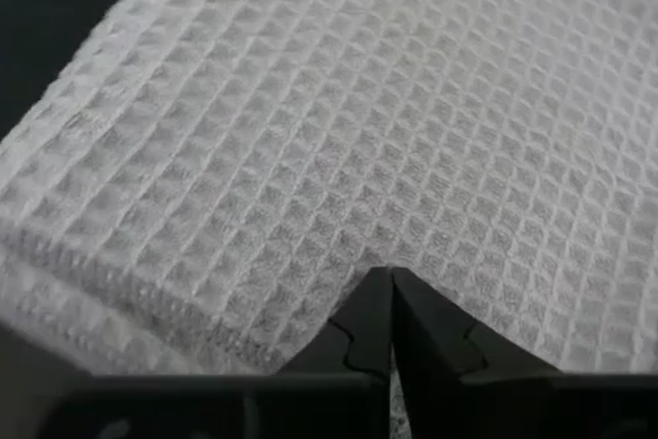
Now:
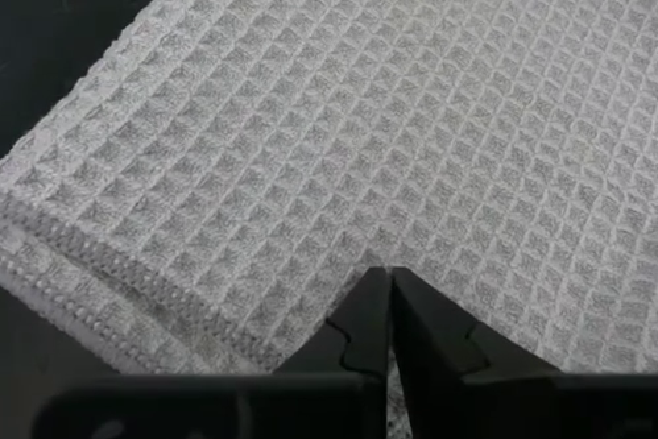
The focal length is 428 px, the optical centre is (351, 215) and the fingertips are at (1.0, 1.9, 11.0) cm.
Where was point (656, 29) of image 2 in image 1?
[635, 13]
